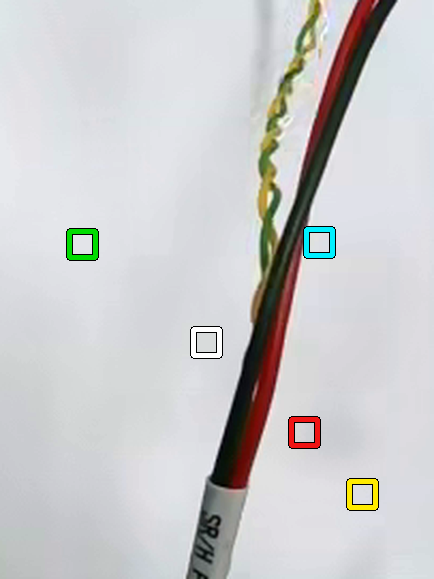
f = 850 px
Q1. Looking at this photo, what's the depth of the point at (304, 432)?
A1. Roughly 7.5 inches.

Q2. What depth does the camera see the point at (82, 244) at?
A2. Roughly 7.0 inches.

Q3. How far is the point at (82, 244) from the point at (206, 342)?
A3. Roughly 1.3 inches.

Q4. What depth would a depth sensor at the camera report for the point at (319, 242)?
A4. Roughly 7.0 inches.

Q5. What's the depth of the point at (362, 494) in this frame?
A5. Roughly 7.6 inches.

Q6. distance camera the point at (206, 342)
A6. Roughly 7.3 inches.

